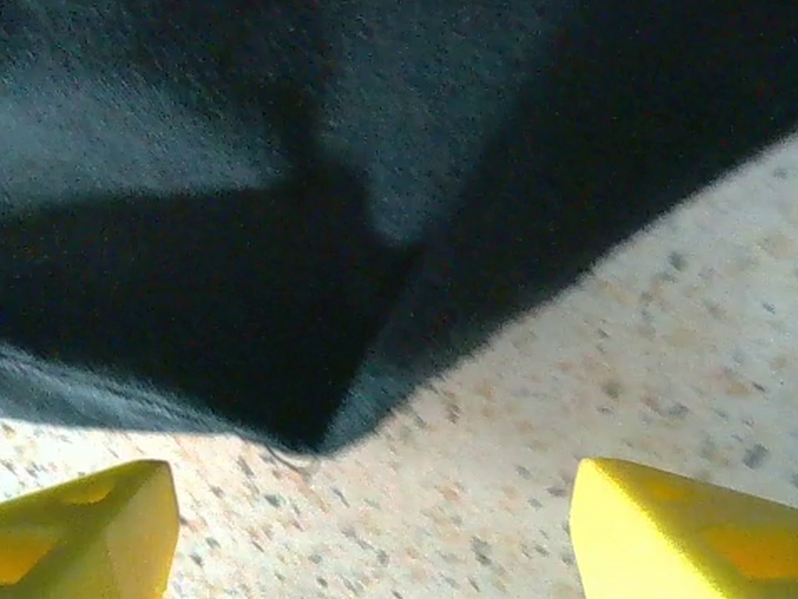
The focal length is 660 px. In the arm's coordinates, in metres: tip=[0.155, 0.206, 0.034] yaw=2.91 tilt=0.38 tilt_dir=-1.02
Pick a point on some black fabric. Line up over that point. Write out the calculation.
Black fabric: pixel (230, 127)
Where the gripper would land: (412, 417)
Gap right in the image: about -0.030 m
Gap up in the image: about 0.052 m
Image right, in the arm's axes = (cos(yaw), sin(yaw)) = (cos(2.91), sin(2.91)) = (-0.973, 0.230)
Image up, in the arm's axes = (-sin(yaw), cos(yaw)) = (-0.230, -0.973)
Move = gap right * image right + gap up * image up = -0.030 * (-0.973, 0.230) + 0.052 * (-0.230, -0.973) = (0.017, -0.057) m
Goal = tip + move = (0.155, 0.206) + (0.017, -0.057) = (0.172, 0.149) m
Distance to move = sqrt(0.017^2 + (-0.057)^2) = 0.059 m
Lined up already (within 0.02 m)? 0.059 >= 0.02, so no
